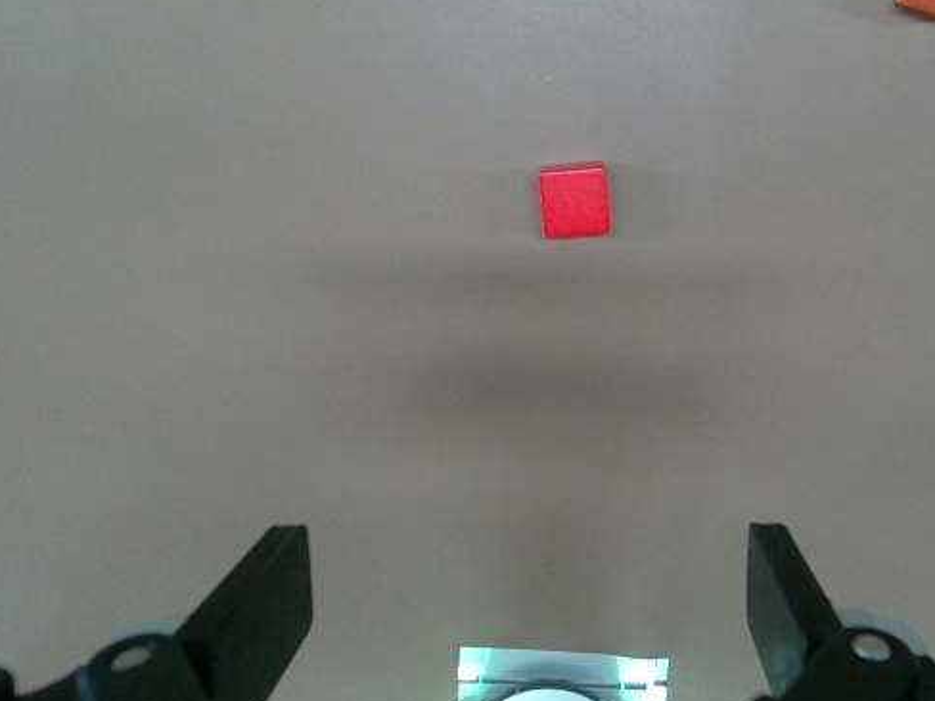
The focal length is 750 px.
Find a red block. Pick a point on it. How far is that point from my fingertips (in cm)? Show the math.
Where the fingertips would meet: at (530, 541), depth ~ 16.4 cm
Red block: at (573, 190), depth ~ 54.5 cm
Forward = object depth - fingertip depth = 54.5 - 16.4 = 38.1 cm
Right of the fingertips ~ 0.8 cm
Down from the fingertips ~ -11.4 cm
Straight-line distance = sqrt(forward**2 + right**2 + down**2) = sqrt(38.1**2 + 0.8**2 + (-11.4)**2) = 39.8 cm
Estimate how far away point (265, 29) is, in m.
0.56
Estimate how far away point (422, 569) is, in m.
0.67
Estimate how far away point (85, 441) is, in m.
0.64
